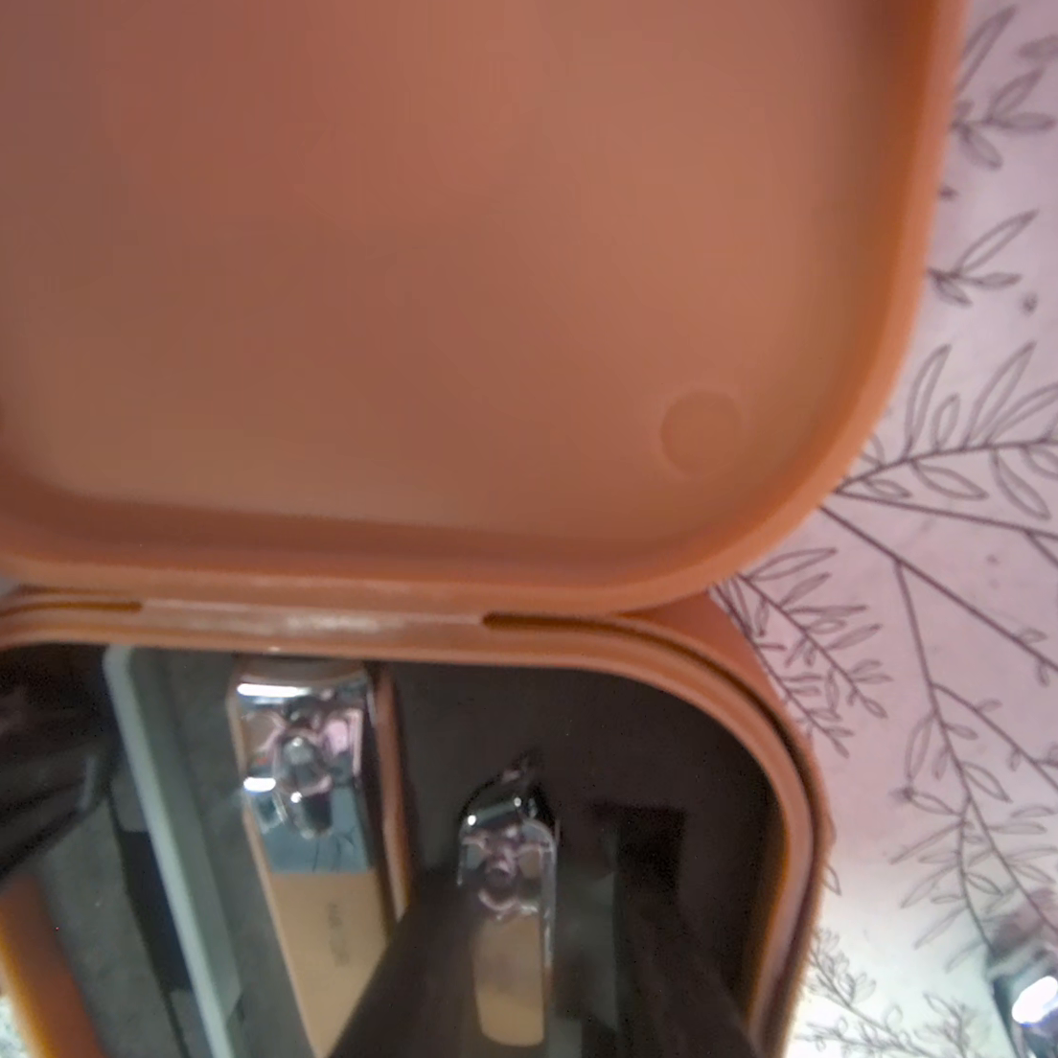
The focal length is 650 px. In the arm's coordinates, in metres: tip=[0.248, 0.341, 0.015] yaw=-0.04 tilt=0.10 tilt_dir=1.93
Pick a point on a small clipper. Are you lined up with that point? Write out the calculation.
Small clipper: pixel (505, 866)
Going straight down, the gripper lands at: (543, 904)
Gap right in the image ≈ -0.006 m
Gap up in the image ≈ 0.014 m
Image right, in the arm's axes = (cos(yaw), sin(yaw)) = (cos(-0.04), sin(-0.04)) = (0.999, -0.040)
Image up, in the arm's axes = (-sin(yaw), cos(yaw)) = (0.040, 0.999)
Move = gap right × image right + gap up × image up = -0.006 × (0.999, -0.040) + 0.014 × (0.040, 0.999) = (-0.005, 0.014) m
New position = tip + move = (0.248, 0.341) + (-0.005, 0.014) = (0.243, 0.355) m
Distance to move = √((-0.005)² + 0.014²) = 0.015 m
Lined up (within 0.02 m)? 0.015 < 0.02, so yes
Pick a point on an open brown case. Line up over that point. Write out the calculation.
Open brown case: pixel (791, 816)
Going straight down, the gripper lands at: (543, 904)
Gap right in the image ≈ 0.027 m
Gap up in the image ≈ 0.029 m
Image right, in the arm's axes = (cos(yaw), sin(yaw)) = (cos(-0.04), sin(-0.04)) = (0.999, -0.040)
Image up, in the arm's axes = (-sin(yaw), cos(yaw)) = (0.040, 0.999)
Move = gap right × image right + gap up × image up = 0.027 × (0.999, -0.040) + 0.029 × (0.040, 0.999) = (0.028, 0.028) m
New position = tip + move = (0.248, 0.341) + (0.028, 0.028) = (0.276, 0.369) m
Distance to move = √(0.028² + 0.028²) = 0.040 m
Lined up to begin with (within 0.02 m)? 0.040 ≥ 0.02, so no
